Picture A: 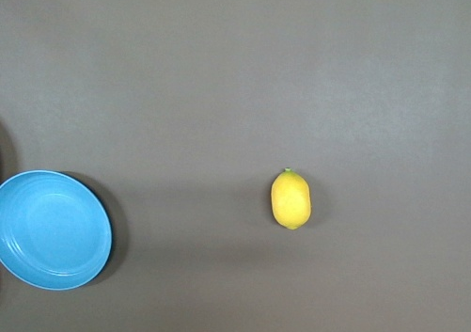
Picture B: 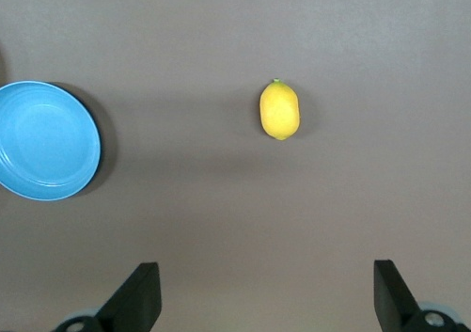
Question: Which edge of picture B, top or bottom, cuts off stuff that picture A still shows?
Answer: top

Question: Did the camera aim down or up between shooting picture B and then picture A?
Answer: up

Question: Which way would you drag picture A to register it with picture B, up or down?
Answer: up

